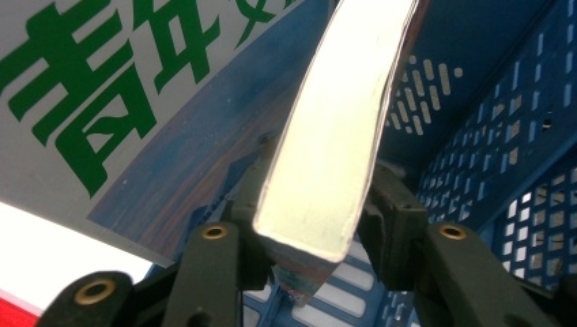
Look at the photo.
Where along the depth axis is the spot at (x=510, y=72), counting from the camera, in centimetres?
16.8 cm
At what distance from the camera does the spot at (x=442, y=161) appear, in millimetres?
239 mm
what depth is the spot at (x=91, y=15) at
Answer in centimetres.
8.1 cm
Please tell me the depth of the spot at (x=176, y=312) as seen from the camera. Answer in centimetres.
4.8 cm
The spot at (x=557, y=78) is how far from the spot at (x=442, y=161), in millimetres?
125 mm
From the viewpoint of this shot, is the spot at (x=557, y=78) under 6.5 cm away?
No
